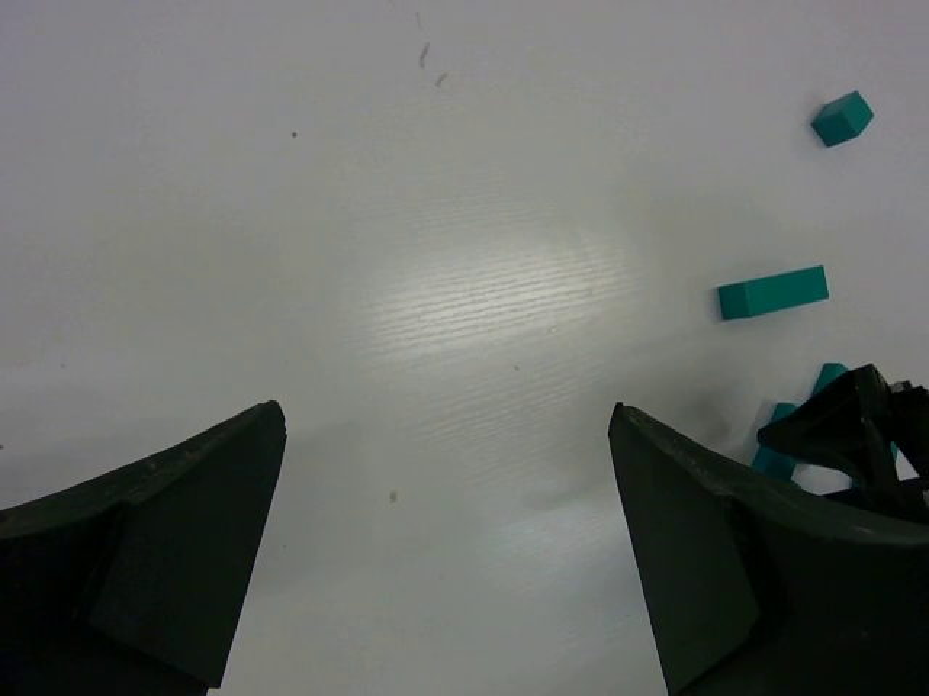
Question: Is the pixel column number of the bar higher than that of the image's centre column?
Answer: yes

Question: To group a napkin with the bar, which side of the photo, left or right, should it be placed on?
Answer: right

Question: In a per-half count of items, which half's total, right or left, does the small cube at column 844, row 118 add to?
Answer: right

Question: With a left-right mirroring error, which side of the gripper would the small cube at column 844, row 118 show up on in the camera image, left or right?
Answer: left

